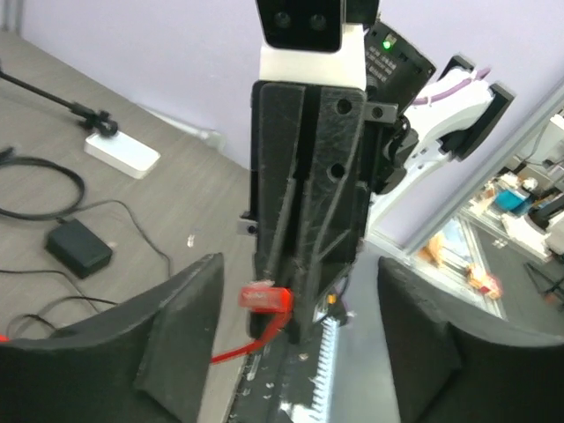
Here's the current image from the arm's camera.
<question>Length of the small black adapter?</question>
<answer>0.075 m.</answer>
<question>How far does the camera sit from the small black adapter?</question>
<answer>0.474 m.</answer>
